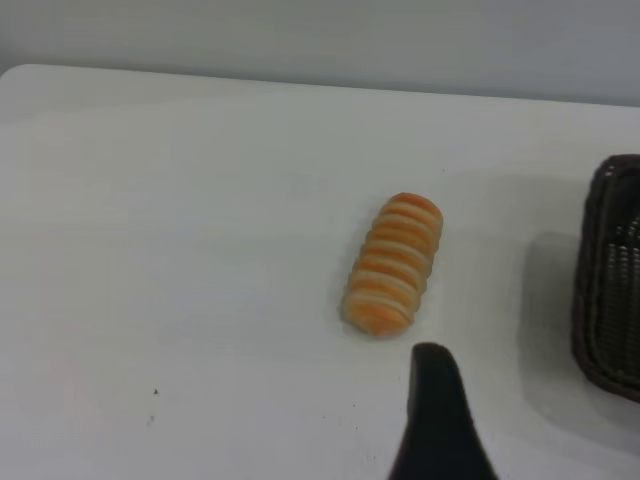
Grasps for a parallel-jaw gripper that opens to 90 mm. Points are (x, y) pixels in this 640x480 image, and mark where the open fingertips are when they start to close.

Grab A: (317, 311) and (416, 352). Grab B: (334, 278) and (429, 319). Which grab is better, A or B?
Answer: B

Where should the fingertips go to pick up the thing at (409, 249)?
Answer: [[348, 251], [439, 285]]

